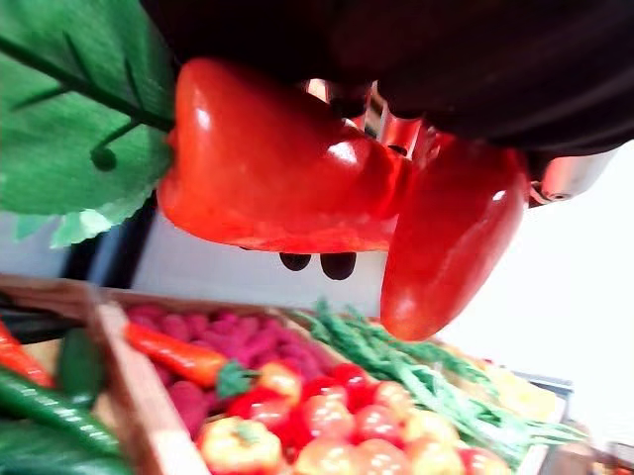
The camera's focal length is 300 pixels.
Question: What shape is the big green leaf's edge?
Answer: The leaf's edge is jagged, with small pointed teeth.

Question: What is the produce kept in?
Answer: The produce is laid out in wooden bins with raised edges.

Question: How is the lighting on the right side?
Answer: The right side is very bright and washed out to white.

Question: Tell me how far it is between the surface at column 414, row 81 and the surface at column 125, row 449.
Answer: 0.295 m.

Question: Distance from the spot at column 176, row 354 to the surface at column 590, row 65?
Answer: 0.358 m.

